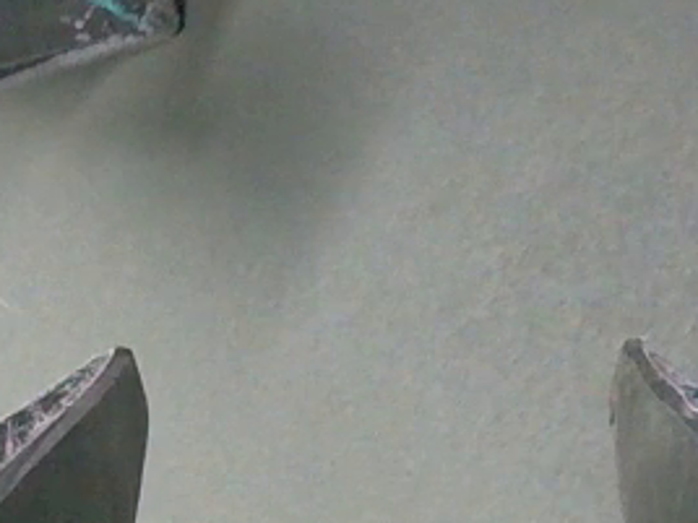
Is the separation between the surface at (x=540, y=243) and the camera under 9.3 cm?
No

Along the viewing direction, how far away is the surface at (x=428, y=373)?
22.7 cm

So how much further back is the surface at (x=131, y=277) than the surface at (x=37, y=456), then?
19.0 cm

